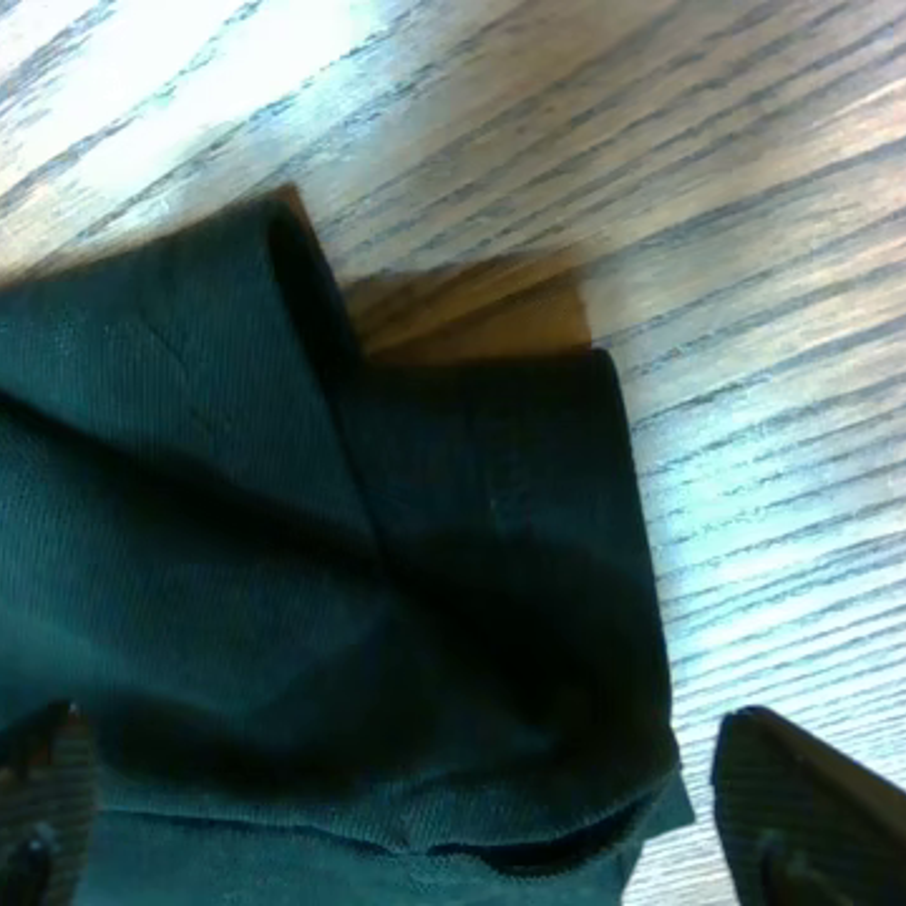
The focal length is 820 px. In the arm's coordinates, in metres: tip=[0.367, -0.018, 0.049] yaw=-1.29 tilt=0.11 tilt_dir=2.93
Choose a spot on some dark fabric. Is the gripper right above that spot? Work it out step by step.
Dark fabric: at (76, 489)
Going straight down, the gripper lands at: (418, 519)
Error right in the picture ≈ -0.057 m
Error up in the picture ≈ 0.004 m
Picture right, in the arm's axes = (cos(yaw), sin(yaw)) = (cos(-1.29), sin(-1.29)) = (0.277, -0.961)
Picture up, in the arm's axes = (-sin(yaw), cos(yaw)) = (0.961, 0.277)
Move = error right · picture right + error up · picture up = -0.057 · (0.277, -0.961) + 0.004 · (0.961, 0.277) = (-0.012, 0.056) m
New position = tip + move = (0.367, -0.018) + (-0.012, 0.056) = (0.355, 0.038) m
Distance to move = √((-0.012)² + 0.056²) = 0.057 m
Lined up (within 0.02 m)? 0.057 ≥ 0.02, so no
